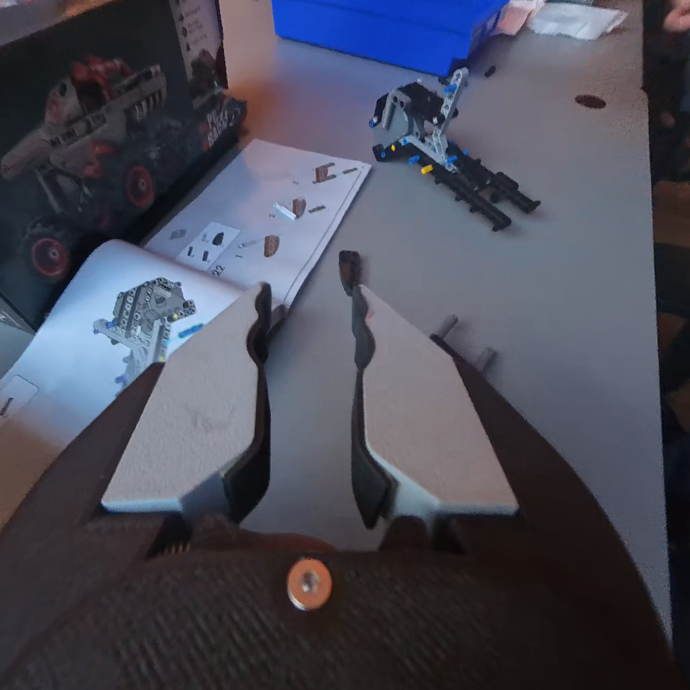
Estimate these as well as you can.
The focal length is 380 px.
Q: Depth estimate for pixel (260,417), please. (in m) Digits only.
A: 0.08
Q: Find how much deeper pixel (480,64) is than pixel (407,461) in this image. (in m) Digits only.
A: 0.44
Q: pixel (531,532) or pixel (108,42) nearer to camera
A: pixel (531,532)
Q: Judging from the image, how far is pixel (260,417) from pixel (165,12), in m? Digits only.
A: 0.30
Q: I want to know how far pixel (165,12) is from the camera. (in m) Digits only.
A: 0.23
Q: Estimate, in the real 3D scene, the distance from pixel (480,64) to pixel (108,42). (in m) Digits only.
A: 0.50
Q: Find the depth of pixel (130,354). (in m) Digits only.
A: 0.21
